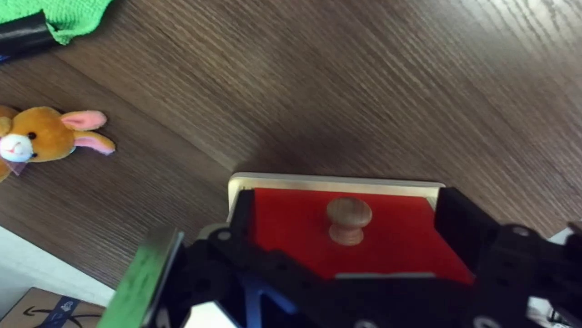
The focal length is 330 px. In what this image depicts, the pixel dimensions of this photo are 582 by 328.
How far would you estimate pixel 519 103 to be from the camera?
20.6cm

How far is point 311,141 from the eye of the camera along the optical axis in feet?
0.74

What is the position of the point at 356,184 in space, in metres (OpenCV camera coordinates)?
(0.044, 0.013, 0.222)

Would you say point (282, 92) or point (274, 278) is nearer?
point (274, 278)

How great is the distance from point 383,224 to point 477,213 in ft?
0.21

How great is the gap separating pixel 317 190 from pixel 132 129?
0.13 m

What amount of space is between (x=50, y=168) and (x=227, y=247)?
0.21 m

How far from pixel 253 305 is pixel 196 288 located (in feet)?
0.09

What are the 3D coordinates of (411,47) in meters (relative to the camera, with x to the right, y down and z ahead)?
(0.071, -0.069, 0.195)

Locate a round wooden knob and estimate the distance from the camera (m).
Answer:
(349, 211), 0.171 m

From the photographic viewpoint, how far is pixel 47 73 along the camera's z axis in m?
0.21

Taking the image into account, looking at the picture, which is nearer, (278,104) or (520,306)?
(520,306)

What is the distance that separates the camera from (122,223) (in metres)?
0.26

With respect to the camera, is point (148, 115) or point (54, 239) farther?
point (54, 239)

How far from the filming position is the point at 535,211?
0.24m

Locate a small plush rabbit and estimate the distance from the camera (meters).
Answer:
[41, 135], 0.203 meters

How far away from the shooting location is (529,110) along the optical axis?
0.679 ft

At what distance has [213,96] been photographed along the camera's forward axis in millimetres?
216

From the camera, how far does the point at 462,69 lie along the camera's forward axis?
0.653ft
